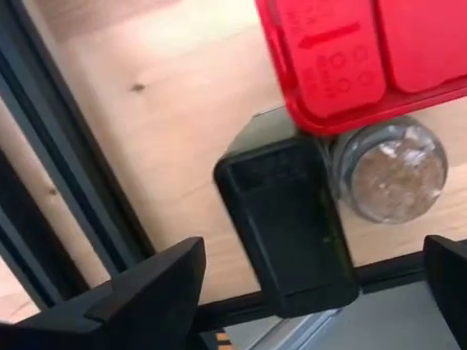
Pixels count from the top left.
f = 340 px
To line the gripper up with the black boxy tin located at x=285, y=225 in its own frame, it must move 9 mm up.
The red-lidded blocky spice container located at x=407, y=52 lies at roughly 82 mm from the camera.
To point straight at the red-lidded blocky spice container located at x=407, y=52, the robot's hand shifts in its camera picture up.
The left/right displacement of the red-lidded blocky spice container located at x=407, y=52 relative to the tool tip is 21 mm to the right.
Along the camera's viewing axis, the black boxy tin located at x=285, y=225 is 106 mm out.
